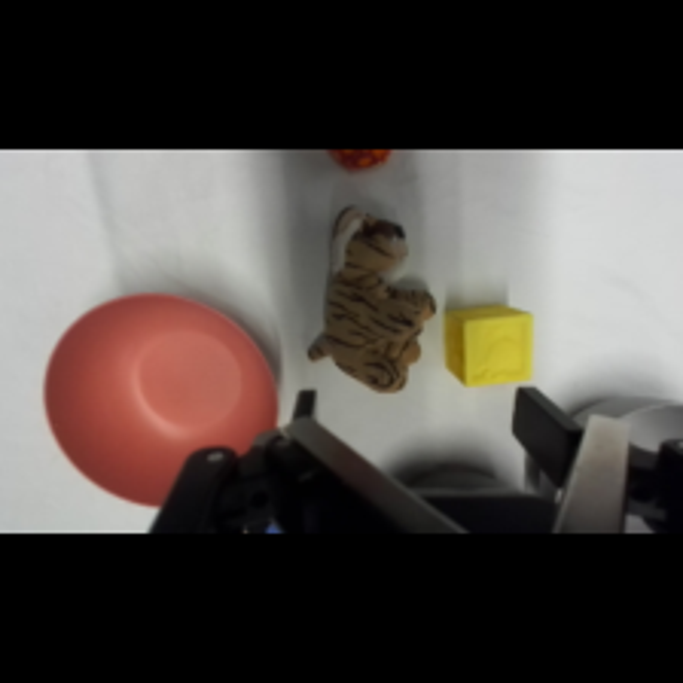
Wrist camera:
Depth estimate for the yellow cube at (489, 346), please. In centimeters, please. Answer: 29.8
Depth estimate for the spot at (25, 416), please. In centimeters, please. Answer: 33.7
Depth estimate for the spot at (108, 385), please. In centimeters, please. Answer: 31.9
Depth estimate for the spot at (498, 205), please. In centimeters, please. Answer: 32.0
Depth estimate for the striped toy tiger at (367, 315), please. In centimeters, please. Answer: 27.3
